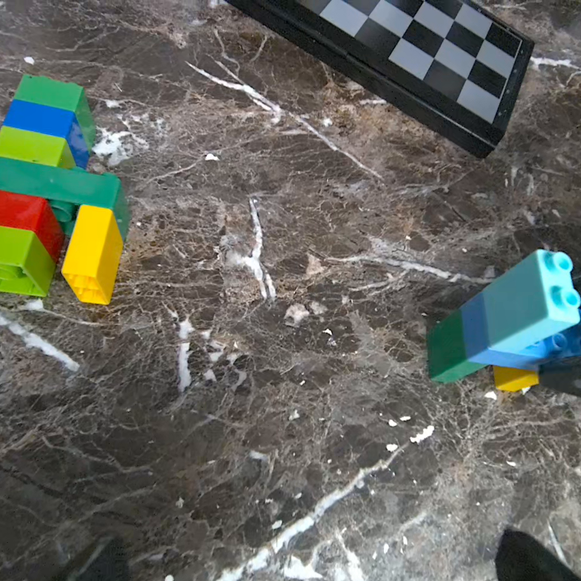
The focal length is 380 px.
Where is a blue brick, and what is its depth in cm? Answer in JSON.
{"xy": [44, 120], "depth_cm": 21.1}
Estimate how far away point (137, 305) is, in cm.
22.0
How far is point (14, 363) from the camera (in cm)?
19.5
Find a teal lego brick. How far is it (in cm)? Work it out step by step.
Position in the image: (527, 307)
Edges: (501, 276), (535, 343)
Apparent size = √((535 − 501)² + (343 − 276)²) = 75 px
True size ≈ 3.4 cm
Distance from the camera = focal length × true size ÷ apparent size = 380 × 3.4 ÷ 75 = 17.2 cm
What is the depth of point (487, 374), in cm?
25.8
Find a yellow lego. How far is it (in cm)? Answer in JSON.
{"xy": [93, 255], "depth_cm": 19.1}
